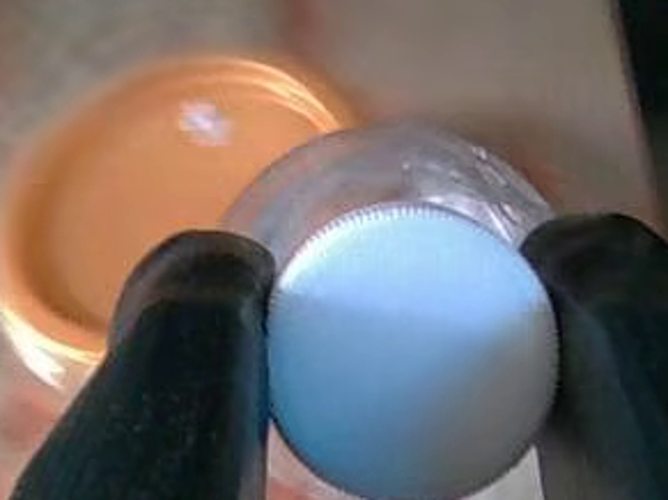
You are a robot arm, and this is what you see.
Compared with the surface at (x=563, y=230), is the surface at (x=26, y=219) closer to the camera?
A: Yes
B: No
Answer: B
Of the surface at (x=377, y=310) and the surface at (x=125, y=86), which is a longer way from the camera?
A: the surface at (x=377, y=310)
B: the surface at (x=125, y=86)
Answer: B
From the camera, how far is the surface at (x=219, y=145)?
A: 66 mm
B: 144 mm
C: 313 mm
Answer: C
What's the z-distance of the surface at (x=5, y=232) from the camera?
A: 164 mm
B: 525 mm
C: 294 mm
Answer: C
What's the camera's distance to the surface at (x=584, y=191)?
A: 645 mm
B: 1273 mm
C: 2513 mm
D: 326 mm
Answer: D
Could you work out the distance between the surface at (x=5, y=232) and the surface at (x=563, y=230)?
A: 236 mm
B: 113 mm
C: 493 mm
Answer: A
